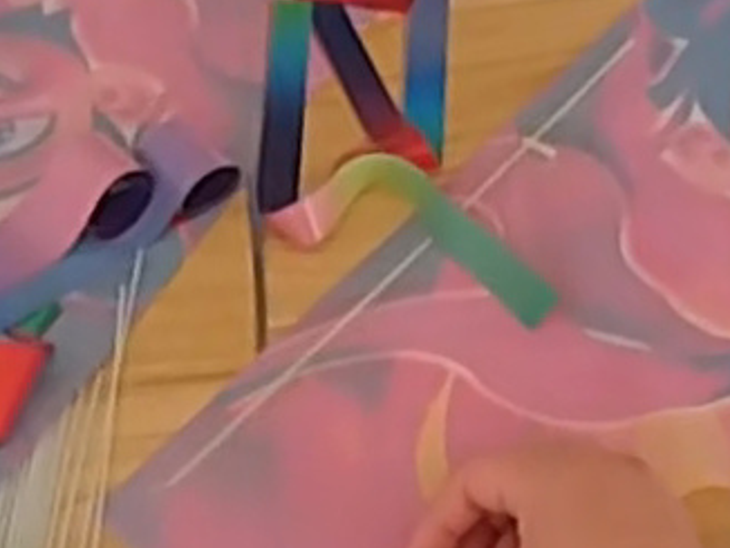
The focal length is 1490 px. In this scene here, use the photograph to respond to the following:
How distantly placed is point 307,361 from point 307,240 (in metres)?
0.062

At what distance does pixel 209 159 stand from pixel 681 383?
0.768ft

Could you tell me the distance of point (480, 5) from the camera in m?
0.775

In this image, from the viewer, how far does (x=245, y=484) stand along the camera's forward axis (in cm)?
60.1

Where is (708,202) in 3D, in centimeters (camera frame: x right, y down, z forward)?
(15.7, -3.3, 67.5)

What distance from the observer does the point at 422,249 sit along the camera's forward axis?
0.662 metres

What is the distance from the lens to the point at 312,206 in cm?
67.0

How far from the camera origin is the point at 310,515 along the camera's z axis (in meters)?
0.590

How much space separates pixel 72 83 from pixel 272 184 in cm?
12.7

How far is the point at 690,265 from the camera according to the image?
25.75 inches

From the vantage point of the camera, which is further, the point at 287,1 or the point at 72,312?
the point at 287,1

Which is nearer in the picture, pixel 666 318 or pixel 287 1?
pixel 666 318

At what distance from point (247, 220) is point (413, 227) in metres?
0.075

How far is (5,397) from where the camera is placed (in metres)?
0.618

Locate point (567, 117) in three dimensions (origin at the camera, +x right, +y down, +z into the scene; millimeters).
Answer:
(97, -75, 709)

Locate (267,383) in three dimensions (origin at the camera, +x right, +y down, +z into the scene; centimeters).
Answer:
(-4.0, 4.5, 62.7)

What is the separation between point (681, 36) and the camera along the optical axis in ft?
2.423

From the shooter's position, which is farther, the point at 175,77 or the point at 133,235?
the point at 175,77

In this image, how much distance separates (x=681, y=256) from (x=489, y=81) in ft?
0.450

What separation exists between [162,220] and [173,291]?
3.9 cm

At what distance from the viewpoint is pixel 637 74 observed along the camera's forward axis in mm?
724
